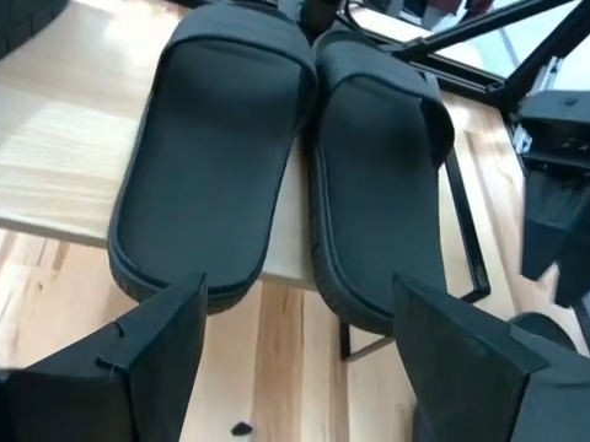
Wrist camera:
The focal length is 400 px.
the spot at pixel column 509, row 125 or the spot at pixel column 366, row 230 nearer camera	The spot at pixel column 366, row 230
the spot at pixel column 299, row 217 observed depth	25.6 cm
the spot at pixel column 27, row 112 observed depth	23.1 cm
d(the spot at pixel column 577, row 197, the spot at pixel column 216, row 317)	28.8 cm
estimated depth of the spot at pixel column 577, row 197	26.9 cm
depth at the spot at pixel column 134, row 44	29.4 cm
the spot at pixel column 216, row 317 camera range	35.7 cm
